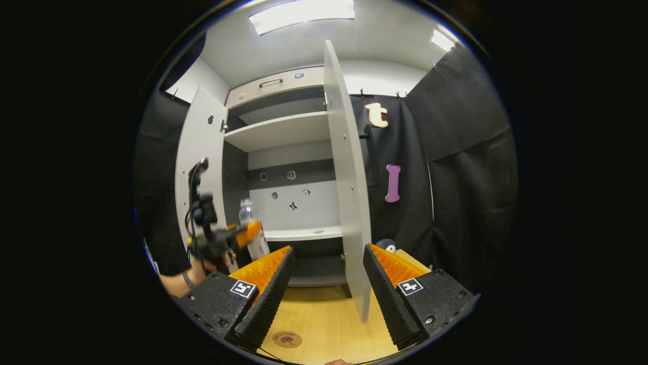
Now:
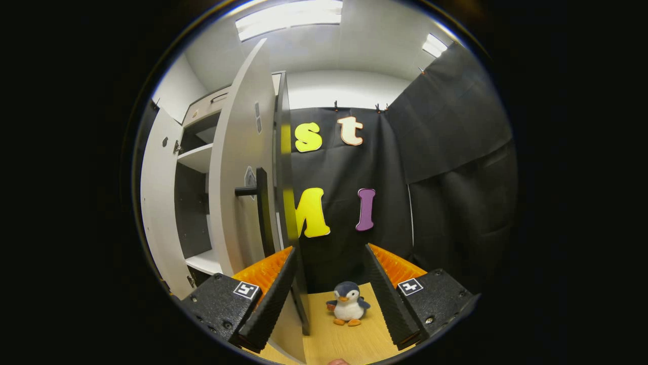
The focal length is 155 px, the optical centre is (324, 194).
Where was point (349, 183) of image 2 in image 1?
[378, 159]
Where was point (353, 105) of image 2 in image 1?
[377, 93]
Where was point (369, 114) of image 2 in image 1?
[391, 101]
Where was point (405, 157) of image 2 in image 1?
[424, 139]
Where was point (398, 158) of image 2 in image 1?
[418, 140]
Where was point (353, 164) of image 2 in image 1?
[381, 143]
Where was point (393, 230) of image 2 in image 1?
[416, 203]
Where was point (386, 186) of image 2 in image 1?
[409, 163]
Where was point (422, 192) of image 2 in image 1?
[439, 170]
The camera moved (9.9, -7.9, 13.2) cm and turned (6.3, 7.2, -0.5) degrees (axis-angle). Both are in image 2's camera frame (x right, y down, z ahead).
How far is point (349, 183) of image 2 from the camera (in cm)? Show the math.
Match in image 1: (378, 159)
Lens distortion: too large to triangulate
Depth ≈ 86.7 cm
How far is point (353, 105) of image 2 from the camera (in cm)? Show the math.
Match in image 1: (377, 93)
Lens distortion: too large to triangulate
Depth ≈ 93.6 cm
